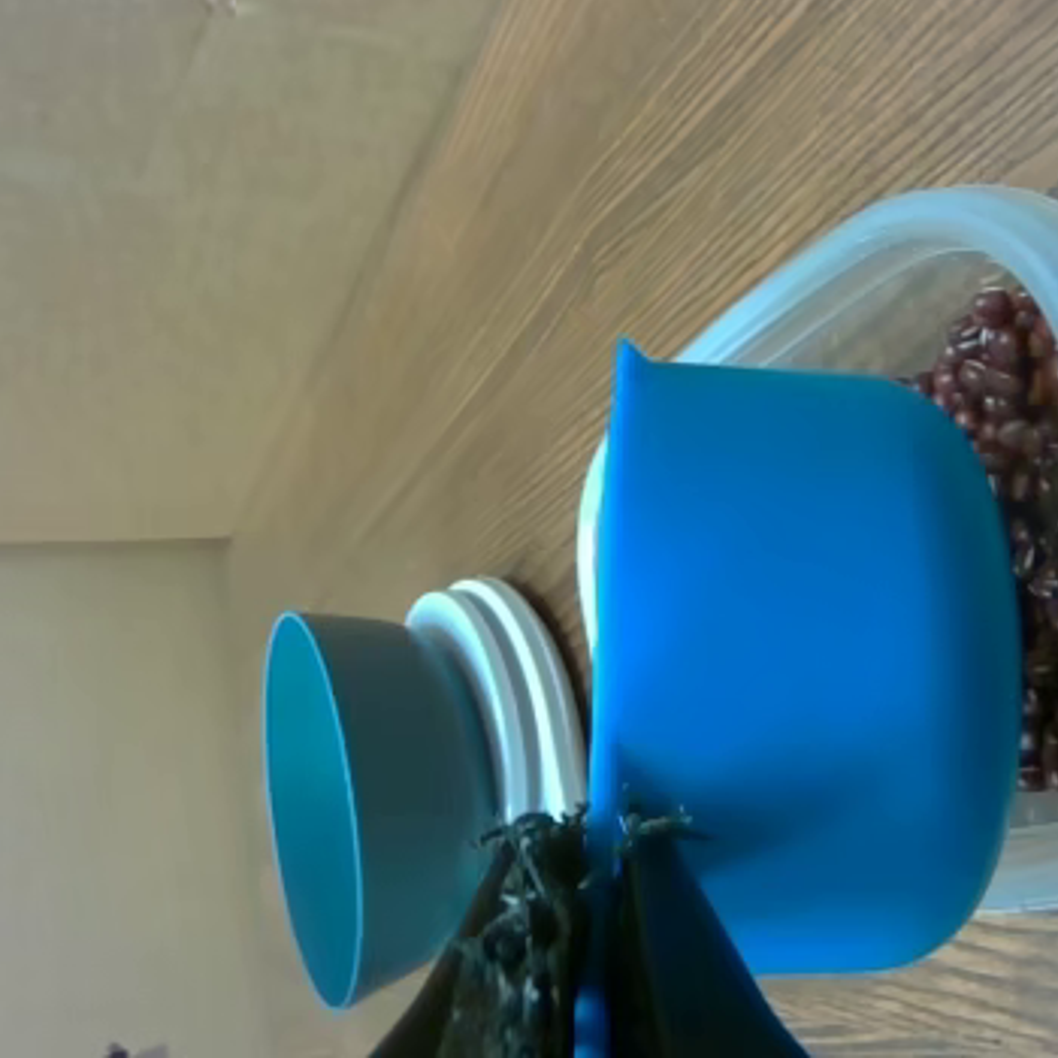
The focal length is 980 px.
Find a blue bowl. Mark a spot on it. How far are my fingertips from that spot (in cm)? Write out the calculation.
Where the fingertips would meet: pixel (612, 869), depth ~ 9.5 cm
Blue bowl: pixel (376, 745), depth ~ 36.6 cm
Forward = object depth - fingertip depth = 36.6 - 9.5 = 27.1 cm
Right of the fingertips ~ -8.9 cm
Down from the fingertips ~ 5.3 cm
Straight-line distance = sqrt(forward**2 + right**2 + down**2) = sqrt(27.1**2 + (-8.9)**2 + 5.3**2) = 29.0 cm
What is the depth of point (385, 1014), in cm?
68.4
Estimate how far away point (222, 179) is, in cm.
55.9
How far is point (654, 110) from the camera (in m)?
0.352
